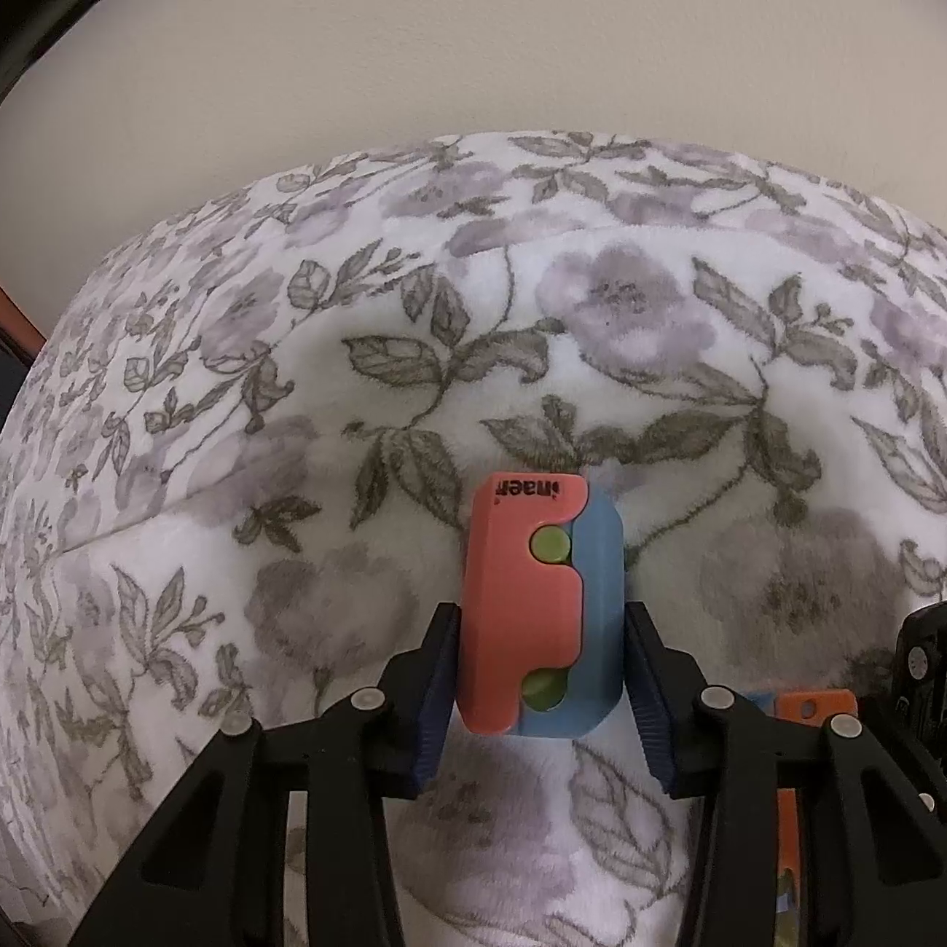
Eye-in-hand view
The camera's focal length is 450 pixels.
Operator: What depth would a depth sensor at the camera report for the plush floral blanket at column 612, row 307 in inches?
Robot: 6.4 inches, roughly.
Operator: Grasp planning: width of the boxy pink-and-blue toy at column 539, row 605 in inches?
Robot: Close to 1.7 inches.
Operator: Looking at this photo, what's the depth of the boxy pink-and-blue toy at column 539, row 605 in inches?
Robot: It's 4.3 inches away.
